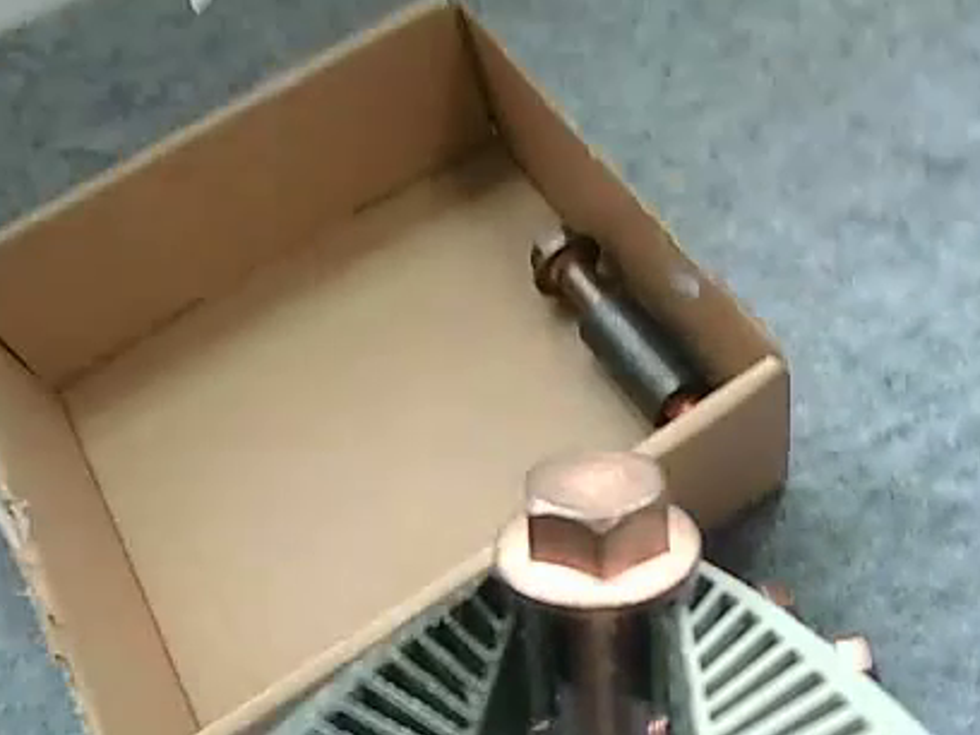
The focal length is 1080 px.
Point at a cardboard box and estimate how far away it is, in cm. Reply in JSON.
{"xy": [267, 371], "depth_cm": 30.5}
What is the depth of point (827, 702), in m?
0.097
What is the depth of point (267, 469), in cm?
28.9
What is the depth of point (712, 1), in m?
0.353
